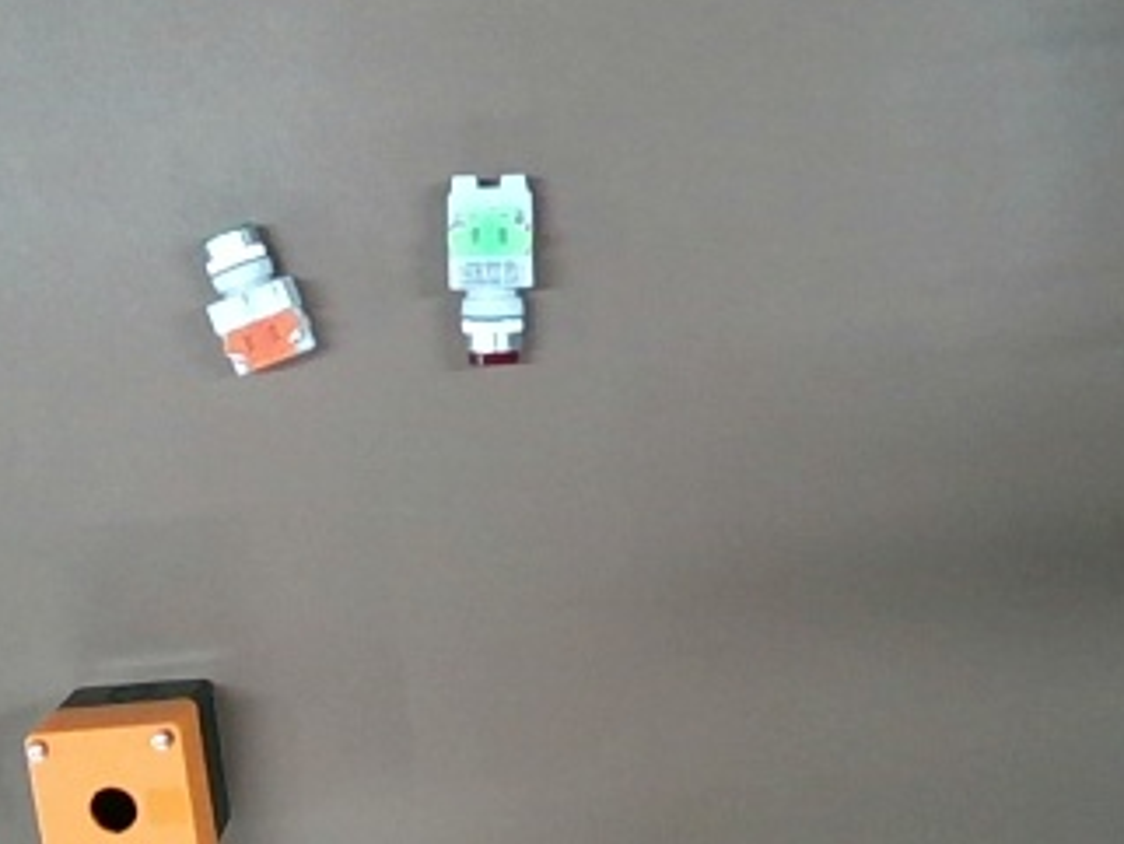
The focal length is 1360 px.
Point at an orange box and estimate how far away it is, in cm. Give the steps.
Position in the image: (127, 761)
Opposite edges: (32, 794), (221, 779)
Span in the image = sqrt((221 - 32)^2 + (794 - 779)^2) = 190 px
Physical span: about 8.4 cm
Distance = focal length * physical span / span in the image = 1360 * 8.4 / 190 = 60.1 cm
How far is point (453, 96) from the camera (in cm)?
60.8
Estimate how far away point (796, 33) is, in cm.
59.8
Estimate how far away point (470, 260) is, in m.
0.59
